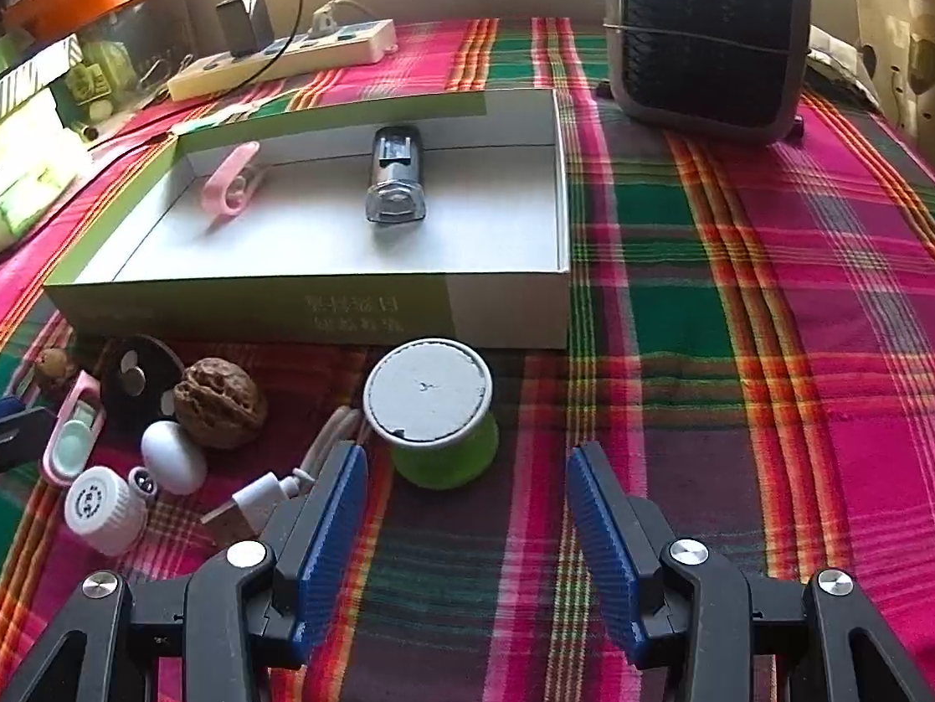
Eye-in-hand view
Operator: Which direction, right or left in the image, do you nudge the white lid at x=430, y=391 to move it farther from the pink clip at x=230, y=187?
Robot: right
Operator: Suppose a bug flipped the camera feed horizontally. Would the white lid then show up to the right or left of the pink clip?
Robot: left
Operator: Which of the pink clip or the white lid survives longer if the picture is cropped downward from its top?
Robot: the white lid
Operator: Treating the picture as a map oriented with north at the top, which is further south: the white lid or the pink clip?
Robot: the white lid
